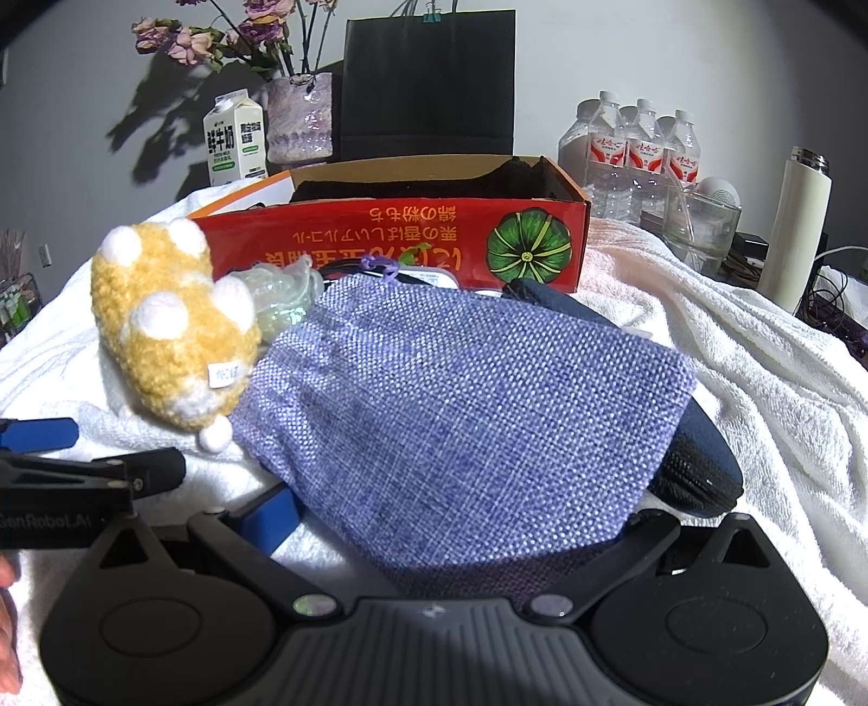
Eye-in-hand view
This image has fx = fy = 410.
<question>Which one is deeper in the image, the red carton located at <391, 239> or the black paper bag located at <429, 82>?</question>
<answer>black paper bag</answer>
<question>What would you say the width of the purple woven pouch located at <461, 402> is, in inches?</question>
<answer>3.5</answer>
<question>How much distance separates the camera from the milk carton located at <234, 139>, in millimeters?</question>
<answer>457</answer>
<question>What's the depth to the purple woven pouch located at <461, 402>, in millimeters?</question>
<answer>108</answer>
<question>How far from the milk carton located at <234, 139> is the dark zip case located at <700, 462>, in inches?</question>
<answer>25.6</answer>
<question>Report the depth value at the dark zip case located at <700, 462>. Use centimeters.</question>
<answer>9.8</answer>
